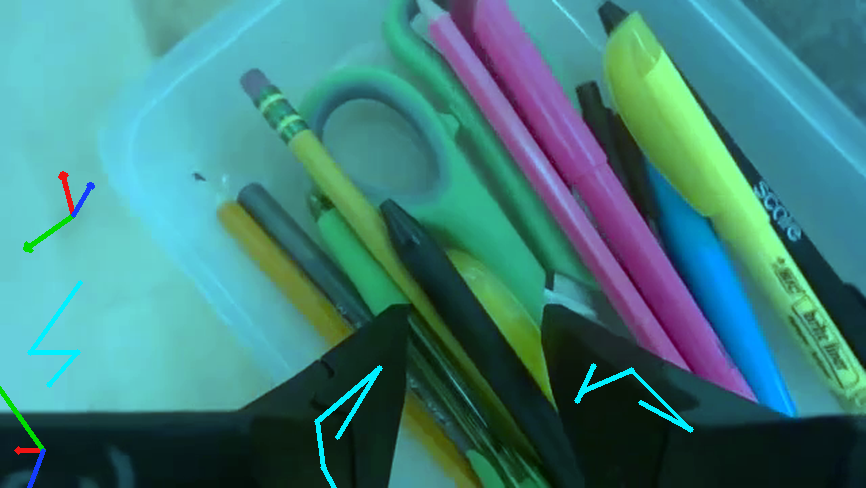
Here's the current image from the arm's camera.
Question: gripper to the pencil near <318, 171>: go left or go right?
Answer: Left.

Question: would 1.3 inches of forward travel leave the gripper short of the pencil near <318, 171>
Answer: No.

